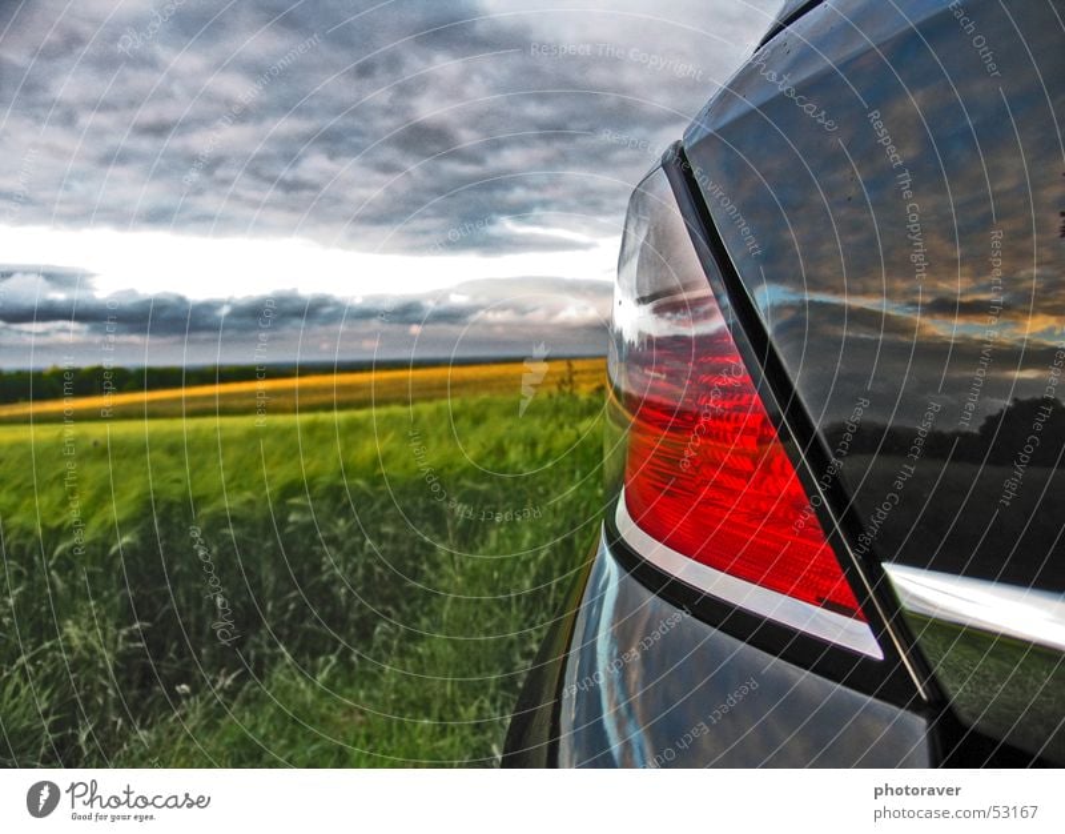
the depth at the white trim strip near (748, 592)?

93.2 cm

Report the depth value at the car taillight housing.

93.7 cm

